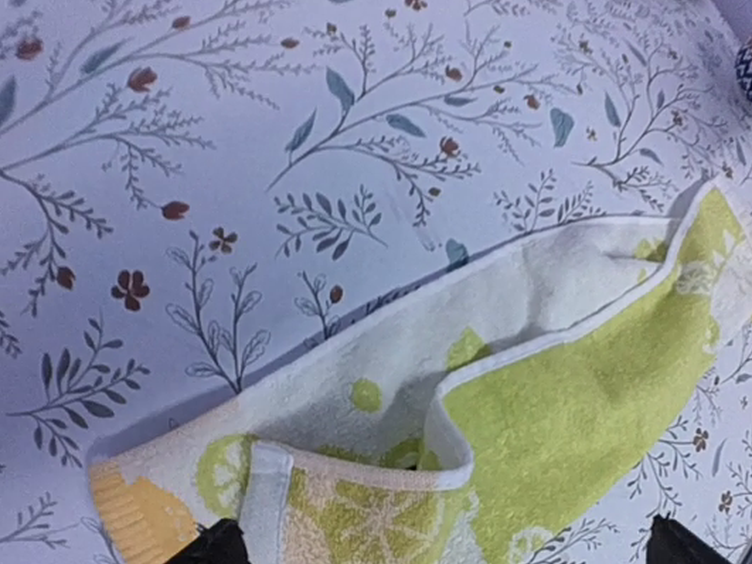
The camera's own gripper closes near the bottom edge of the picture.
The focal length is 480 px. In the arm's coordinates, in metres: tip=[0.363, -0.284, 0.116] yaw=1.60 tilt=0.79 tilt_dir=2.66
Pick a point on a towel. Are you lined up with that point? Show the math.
Towel: at (524, 414)
Where the gripper would land if lowered straight down: (351, 495)
Gap right in the picture ~ 0.091 m
Gap up in the picture ~ 0.029 m
Picture right, in the arm's axes = (cos(yaw), sin(yaw)) = (cos(1.60), sin(1.60)) = (-0.029, 1.000)
Picture up, in the arm's axes = (-sin(yaw), cos(yaw)) = (-1.000, -0.029)
Move = gap right * picture right + gap up * picture up = 0.091 * (-0.029, 1.000) + 0.029 * (-1.000, -0.029) = (-0.032, 0.090) m
New position = tip + move = (0.363, -0.284) + (-0.032, 0.090) = (0.331, -0.194) m
Length of the move = sqrt((-0.032)**2 + 0.090**2) = 0.096 m
Lined up (within 0.02 m)? 0.096 >= 0.02, so no
